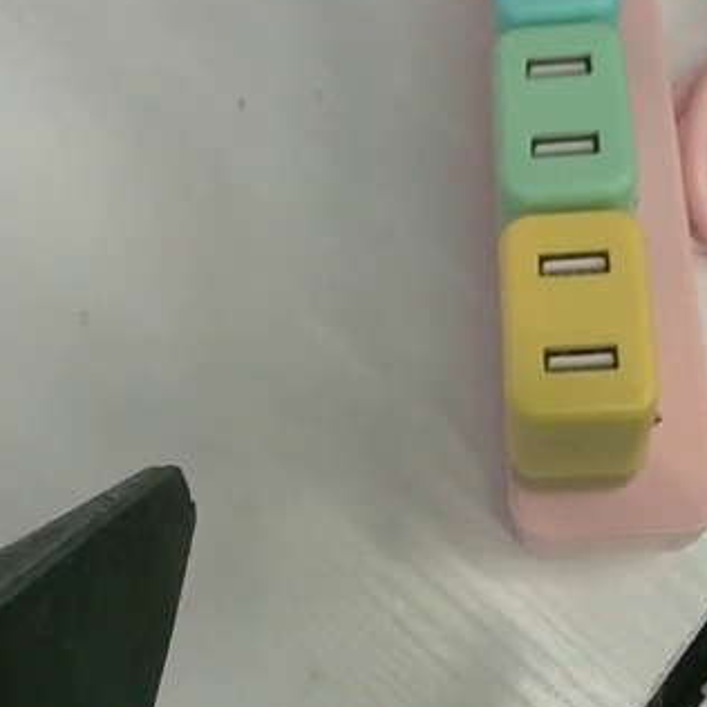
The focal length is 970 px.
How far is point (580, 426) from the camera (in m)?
0.160
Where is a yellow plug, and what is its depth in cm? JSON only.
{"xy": [573, 274], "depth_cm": 17.0}
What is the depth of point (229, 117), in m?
0.246
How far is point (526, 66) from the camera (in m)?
0.185
